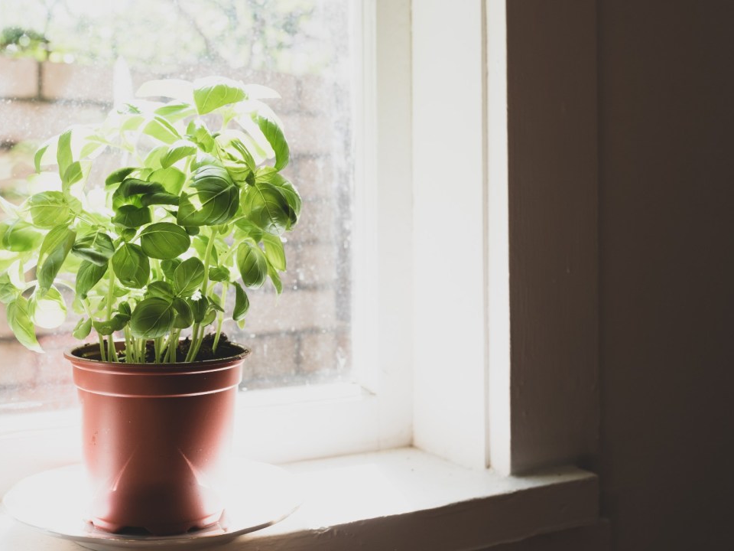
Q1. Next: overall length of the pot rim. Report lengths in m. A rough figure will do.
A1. around 0.13 m

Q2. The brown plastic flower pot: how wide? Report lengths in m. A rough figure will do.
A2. around 0.12 m

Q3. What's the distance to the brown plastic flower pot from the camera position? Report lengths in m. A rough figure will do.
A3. around 0.68 m

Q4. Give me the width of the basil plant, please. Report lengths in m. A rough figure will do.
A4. around 0.24 m

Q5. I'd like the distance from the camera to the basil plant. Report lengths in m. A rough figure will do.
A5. around 0.68 m

